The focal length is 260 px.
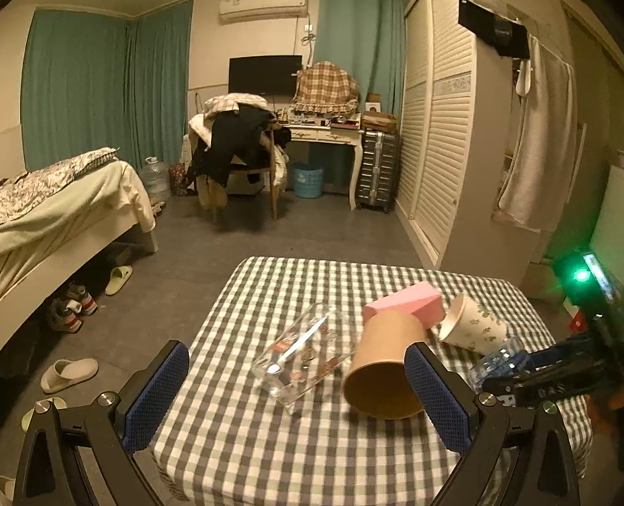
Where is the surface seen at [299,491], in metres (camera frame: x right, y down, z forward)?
(-0.006, 0.195, 0.150)

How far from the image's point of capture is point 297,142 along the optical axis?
2.436m

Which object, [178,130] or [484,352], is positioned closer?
[484,352]

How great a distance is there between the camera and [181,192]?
2.389 m

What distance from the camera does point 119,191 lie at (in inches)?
39.84

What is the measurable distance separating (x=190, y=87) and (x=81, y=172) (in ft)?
7.035

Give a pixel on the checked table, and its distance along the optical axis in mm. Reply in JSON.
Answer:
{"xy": [263, 454], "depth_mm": 179}

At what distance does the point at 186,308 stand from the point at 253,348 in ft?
2.970

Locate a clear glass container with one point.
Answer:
(306, 357)

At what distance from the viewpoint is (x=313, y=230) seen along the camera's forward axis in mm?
1859

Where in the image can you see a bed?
(28,214)

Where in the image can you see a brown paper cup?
(384,363)

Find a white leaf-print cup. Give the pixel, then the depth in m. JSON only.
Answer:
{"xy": [471, 325], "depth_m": 0.271}

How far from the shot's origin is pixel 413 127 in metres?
1.826

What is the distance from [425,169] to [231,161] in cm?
127.1

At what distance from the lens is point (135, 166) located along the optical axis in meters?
2.682

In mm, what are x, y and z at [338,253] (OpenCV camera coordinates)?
(162, 1, 1597)

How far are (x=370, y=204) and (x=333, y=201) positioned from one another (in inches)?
14.72

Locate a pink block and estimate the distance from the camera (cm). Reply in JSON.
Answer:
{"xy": [404, 303], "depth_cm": 29.8}

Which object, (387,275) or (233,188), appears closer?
(387,275)

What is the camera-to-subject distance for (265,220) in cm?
194.9

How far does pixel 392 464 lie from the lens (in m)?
0.172

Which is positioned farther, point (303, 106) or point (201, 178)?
point (303, 106)
